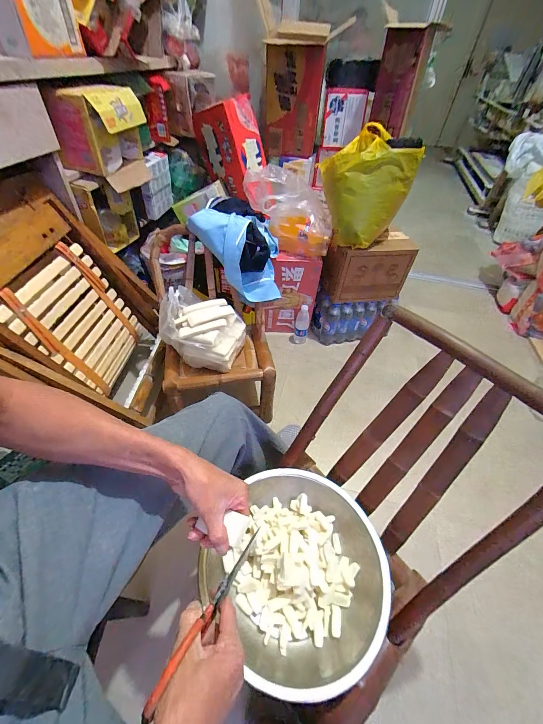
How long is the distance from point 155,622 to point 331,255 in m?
1.323

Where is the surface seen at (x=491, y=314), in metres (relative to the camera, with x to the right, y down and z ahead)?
(1.249, -0.271, 1.683)

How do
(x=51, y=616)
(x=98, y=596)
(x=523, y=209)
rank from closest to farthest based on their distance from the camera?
(x=51, y=616)
(x=98, y=596)
(x=523, y=209)

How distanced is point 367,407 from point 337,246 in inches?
25.29

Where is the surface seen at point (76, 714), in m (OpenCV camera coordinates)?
(-0.200, 0.362, 0.304)

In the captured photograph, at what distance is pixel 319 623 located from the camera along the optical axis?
533 millimetres

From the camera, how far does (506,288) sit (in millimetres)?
1652

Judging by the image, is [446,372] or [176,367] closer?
[446,372]

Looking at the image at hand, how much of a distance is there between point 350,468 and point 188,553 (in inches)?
19.97

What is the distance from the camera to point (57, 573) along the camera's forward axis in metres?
0.353

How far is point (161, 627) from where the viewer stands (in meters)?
0.735

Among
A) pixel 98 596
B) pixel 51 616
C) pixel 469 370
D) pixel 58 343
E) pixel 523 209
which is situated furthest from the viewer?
pixel 523 209

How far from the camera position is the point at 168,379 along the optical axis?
942 mm

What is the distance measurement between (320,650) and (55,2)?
5.343 ft

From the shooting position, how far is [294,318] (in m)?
1.406

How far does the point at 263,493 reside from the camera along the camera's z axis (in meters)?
0.661

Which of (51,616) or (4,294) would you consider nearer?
(51,616)

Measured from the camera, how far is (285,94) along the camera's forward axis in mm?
1210

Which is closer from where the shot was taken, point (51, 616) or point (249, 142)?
point (51, 616)

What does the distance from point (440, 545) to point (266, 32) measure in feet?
6.151

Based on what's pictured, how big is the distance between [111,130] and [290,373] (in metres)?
1.043

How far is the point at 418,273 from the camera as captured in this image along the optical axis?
191.6cm

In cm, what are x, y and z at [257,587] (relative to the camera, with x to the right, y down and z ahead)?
(-2.6, 42.5, 55.7)
